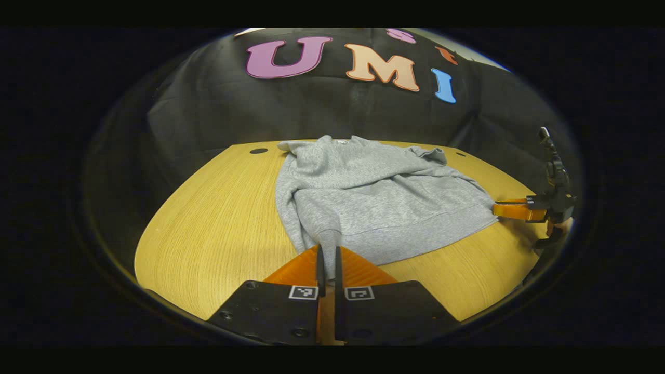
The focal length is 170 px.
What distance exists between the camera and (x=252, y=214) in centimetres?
20.4

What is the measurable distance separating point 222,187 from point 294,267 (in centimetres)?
25.9

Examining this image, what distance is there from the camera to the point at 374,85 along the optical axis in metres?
0.544

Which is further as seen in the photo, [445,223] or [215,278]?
[445,223]

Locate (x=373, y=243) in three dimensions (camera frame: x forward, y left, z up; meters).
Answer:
(0.163, -0.042, -0.062)

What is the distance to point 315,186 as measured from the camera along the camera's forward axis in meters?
0.264

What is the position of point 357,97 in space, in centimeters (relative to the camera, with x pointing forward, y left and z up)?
(58.6, -10.4, 44.3)

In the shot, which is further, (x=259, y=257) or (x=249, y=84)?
(x=249, y=84)

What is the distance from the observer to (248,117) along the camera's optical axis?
52.8 cm

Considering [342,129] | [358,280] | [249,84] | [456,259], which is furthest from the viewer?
[342,129]

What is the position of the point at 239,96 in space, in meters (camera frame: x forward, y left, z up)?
(0.452, 0.351, 0.405)

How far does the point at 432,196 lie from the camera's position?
238mm

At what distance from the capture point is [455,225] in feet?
0.610

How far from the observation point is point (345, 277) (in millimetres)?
90

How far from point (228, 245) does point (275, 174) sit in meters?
0.204

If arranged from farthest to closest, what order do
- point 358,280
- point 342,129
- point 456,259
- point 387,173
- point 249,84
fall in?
point 342,129, point 249,84, point 387,173, point 456,259, point 358,280

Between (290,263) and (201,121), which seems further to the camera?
(201,121)

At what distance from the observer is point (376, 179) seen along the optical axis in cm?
29.1

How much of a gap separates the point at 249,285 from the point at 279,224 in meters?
0.132

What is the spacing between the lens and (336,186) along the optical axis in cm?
26.9

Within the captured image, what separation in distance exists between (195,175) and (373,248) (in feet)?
1.404

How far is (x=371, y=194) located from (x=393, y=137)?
1.853 feet

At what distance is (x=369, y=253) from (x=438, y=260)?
84 mm
